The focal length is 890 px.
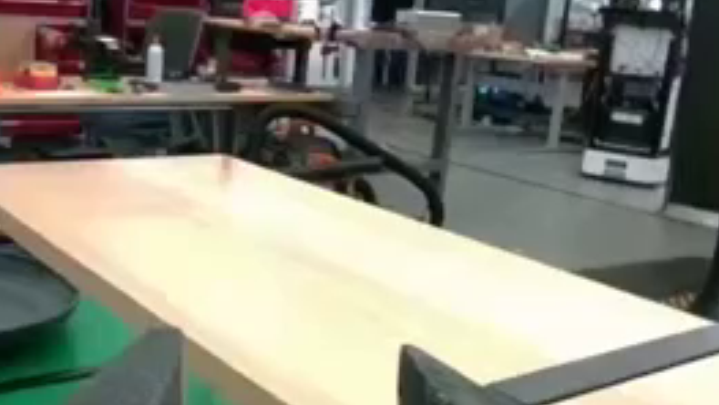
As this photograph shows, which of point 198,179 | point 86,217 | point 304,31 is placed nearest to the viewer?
point 86,217

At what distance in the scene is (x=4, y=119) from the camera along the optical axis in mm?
3122

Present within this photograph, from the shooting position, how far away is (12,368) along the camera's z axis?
0.55m

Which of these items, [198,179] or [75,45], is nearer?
[198,179]

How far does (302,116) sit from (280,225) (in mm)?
3063

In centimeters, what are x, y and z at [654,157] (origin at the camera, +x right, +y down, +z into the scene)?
(167.4, -26.3, 556.9)

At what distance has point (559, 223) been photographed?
176.23 inches

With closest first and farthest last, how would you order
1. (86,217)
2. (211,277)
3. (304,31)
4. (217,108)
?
(211,277)
(86,217)
(217,108)
(304,31)

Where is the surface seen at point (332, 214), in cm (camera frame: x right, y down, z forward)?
(-1.6, 0.6, 45.2)

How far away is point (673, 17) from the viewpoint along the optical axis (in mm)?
5530

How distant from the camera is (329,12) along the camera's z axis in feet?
11.97

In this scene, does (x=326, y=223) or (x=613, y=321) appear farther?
(x=326, y=223)

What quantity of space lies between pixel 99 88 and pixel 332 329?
10.109ft

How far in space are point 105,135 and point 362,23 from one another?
1.16 meters

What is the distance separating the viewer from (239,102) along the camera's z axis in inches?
132.36

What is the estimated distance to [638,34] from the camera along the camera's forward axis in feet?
18.46

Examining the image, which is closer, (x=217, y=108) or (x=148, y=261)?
(x=148, y=261)

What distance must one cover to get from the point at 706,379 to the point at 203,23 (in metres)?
3.82

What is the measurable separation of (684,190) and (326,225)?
460.3 centimetres

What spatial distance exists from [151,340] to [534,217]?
4.52m

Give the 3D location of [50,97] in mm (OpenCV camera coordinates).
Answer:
(-1046, -358, 2872)

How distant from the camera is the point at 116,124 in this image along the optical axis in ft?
12.15

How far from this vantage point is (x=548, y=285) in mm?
374
